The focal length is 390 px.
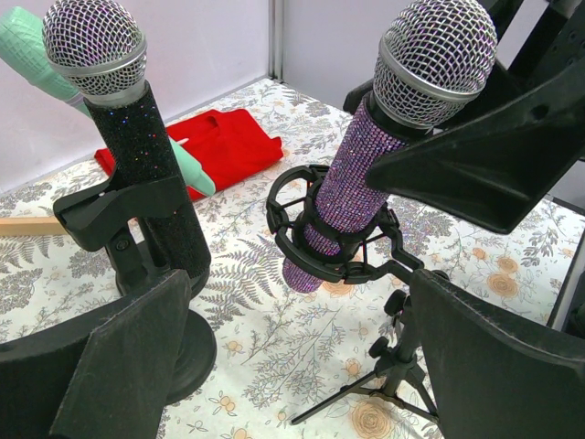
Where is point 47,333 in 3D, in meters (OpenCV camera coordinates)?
(-0.054, 0.025, 0.088)

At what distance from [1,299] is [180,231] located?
0.996 feet

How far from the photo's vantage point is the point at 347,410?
15.25 inches

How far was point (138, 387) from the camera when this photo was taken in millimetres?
102

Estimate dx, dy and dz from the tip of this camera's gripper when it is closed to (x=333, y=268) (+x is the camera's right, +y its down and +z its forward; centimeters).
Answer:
(2.2, 1.1, 10.3)

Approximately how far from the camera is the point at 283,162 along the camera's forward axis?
0.685m

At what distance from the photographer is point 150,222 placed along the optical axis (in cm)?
31.3

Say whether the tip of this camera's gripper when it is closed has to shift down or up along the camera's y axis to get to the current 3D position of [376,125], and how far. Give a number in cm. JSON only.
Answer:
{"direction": "up", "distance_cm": 6.7}

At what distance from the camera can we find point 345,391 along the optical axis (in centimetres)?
37.8

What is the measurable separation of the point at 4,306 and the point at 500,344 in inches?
21.38

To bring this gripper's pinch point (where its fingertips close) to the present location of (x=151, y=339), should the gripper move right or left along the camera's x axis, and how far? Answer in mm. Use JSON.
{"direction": "left", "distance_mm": 43}

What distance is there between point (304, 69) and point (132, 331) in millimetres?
915

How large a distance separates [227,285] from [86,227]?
0.837 ft

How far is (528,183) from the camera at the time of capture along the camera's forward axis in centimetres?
18.2

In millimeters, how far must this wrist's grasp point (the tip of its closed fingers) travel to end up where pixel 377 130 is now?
87

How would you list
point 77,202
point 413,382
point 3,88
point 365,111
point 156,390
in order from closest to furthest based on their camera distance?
1. point 156,390
2. point 365,111
3. point 77,202
4. point 413,382
5. point 3,88

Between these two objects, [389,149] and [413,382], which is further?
[413,382]

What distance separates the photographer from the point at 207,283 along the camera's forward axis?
0.493 meters

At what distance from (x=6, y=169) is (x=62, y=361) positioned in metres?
0.680

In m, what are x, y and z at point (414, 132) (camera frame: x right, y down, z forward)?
(0.059, -0.042, 0.189)

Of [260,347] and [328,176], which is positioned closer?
[328,176]

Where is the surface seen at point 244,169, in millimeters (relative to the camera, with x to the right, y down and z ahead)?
(-76, -80, 634)

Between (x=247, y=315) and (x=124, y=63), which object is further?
(x=247, y=315)

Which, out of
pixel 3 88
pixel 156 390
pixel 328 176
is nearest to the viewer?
pixel 156 390

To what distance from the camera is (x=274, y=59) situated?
95.1 centimetres

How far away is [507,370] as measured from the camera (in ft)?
0.249

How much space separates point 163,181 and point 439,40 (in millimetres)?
196
